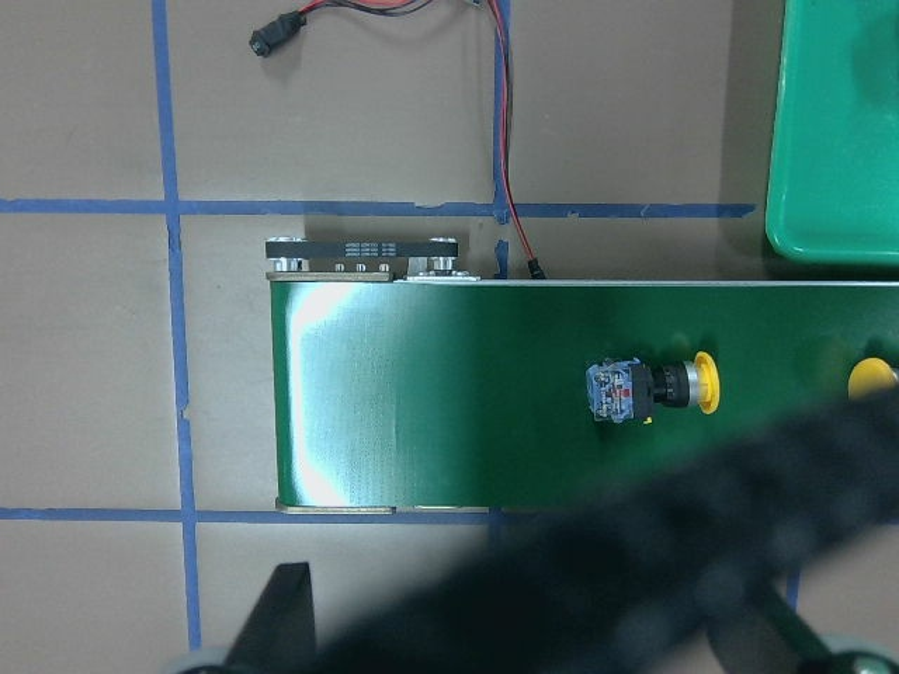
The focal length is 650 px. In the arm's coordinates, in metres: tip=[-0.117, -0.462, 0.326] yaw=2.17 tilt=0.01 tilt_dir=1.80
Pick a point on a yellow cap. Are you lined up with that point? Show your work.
Yellow cap: at (710, 385)
Spot straight below the gripper: (471, 380)
Error right in the picture ≈ 0.148 m
Error up in the picture ≈ -0.003 m
Picture right, in the arm's axes = (cos(yaw), sin(yaw)) = (cos(2.17), sin(2.17)) = (-0.564, 0.826)
Picture up, in the arm's axes = (-sin(yaw), cos(yaw)) = (-0.826, -0.564)
Move = error right × picture right + error up × picture up = 0.148 × (-0.564, 0.826) + (-0.003) × (-0.826, -0.564) = (-0.081, 0.124) m
Goal = tip + move = (-0.117, -0.462) + (-0.081, 0.124) = (-0.198, -0.338) m
Distance to move = √((-0.081)² + 0.124²) = 0.148 m
Lined up (within 0.02 m)? 0.148 ≥ 0.02, so no
